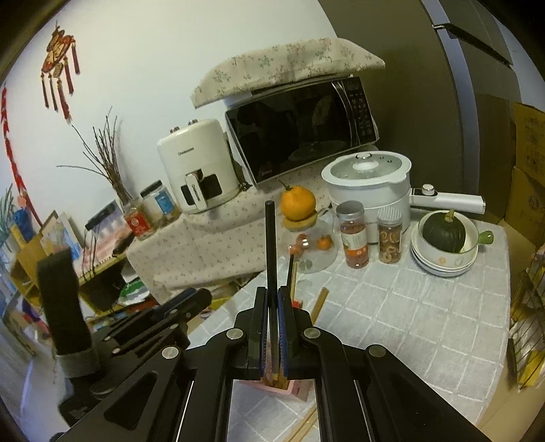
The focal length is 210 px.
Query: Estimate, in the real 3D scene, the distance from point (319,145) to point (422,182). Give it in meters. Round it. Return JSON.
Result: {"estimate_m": 0.46}
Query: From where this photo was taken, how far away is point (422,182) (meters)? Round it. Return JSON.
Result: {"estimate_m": 0.65}
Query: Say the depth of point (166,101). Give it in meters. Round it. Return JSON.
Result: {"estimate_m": 0.66}
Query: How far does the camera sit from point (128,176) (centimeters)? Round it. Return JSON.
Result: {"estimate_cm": 77}
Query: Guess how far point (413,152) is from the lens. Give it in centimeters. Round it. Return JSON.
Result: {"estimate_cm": 63}
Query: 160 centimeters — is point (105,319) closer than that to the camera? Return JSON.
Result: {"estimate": true}
